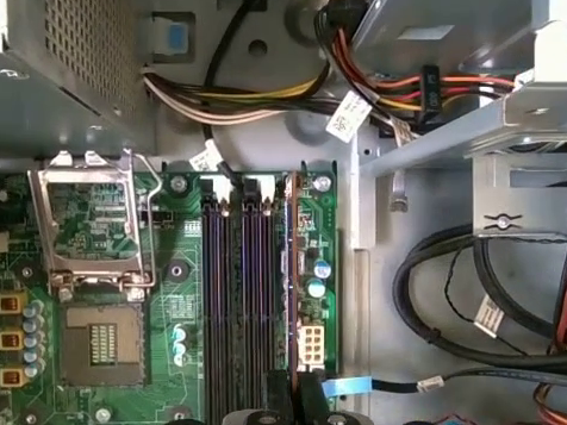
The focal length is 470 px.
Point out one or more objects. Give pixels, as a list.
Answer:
- ram [292, 272]

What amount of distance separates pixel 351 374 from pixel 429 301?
2.29 inches

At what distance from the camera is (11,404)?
22.6 cm

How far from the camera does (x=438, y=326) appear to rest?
0.849 feet

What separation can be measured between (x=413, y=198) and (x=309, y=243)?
6.5 centimetres

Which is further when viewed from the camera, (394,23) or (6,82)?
(394,23)

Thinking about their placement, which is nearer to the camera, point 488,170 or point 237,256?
point 488,170

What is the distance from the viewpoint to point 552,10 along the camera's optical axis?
0.307ft

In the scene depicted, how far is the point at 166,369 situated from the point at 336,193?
0.125 m

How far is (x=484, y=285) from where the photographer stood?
233 millimetres

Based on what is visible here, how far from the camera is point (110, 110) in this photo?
0.541 ft

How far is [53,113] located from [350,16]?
0.377 feet

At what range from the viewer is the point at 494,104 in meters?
0.113

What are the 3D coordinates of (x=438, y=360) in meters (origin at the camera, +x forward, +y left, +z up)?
(0.258, -0.085, -0.081)

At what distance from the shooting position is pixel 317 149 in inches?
9.93

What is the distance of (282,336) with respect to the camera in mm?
235

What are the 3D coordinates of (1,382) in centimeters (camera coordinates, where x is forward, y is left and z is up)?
(22.0, 14.0, -8.4)

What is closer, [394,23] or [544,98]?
[544,98]
